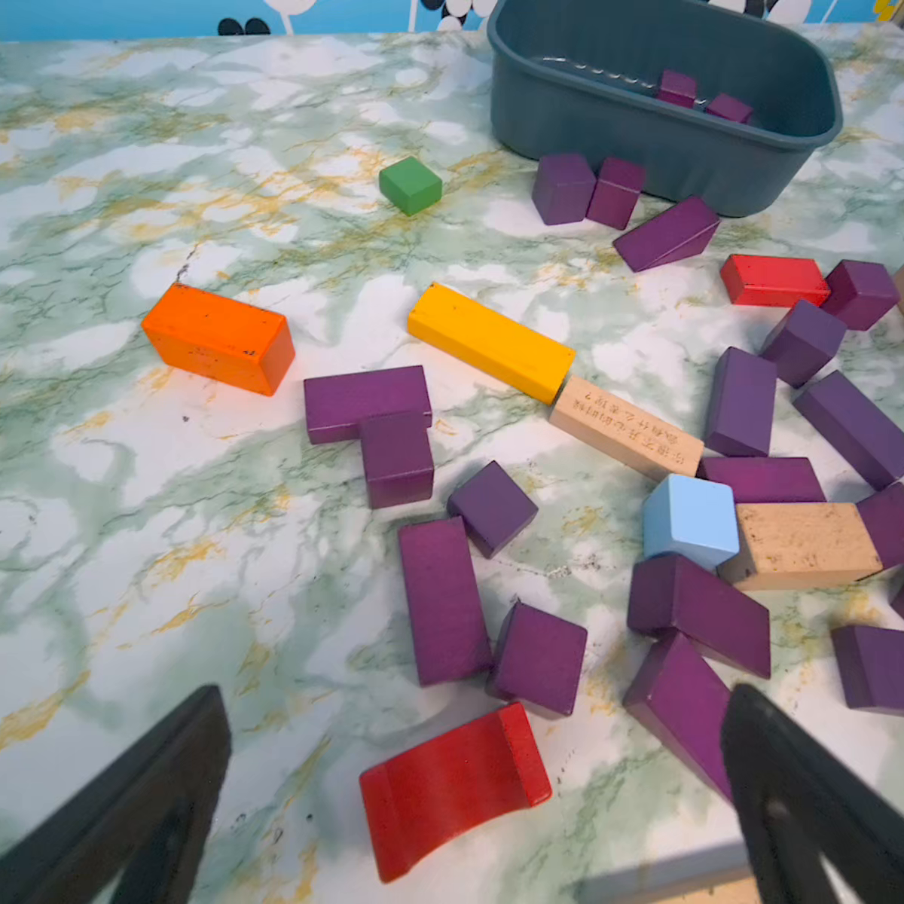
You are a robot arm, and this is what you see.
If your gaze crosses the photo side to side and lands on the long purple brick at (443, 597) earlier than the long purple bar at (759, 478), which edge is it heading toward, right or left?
right

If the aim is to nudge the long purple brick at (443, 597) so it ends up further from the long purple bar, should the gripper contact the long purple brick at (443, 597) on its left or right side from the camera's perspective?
right

